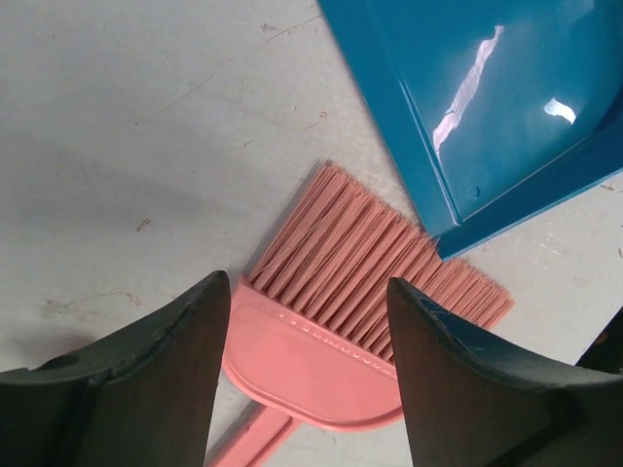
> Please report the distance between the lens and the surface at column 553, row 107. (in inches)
Somewhere near 6.7in.
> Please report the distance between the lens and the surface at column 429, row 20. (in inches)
Somewhere near 6.0in.
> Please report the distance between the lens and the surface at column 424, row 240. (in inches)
Somewhere near 7.4in.
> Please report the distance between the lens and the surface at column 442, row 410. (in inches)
Somewhere near 3.3in.
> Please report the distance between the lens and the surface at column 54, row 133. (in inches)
Somewhere near 5.9in.
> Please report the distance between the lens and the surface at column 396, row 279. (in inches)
Somewhere near 5.3in.
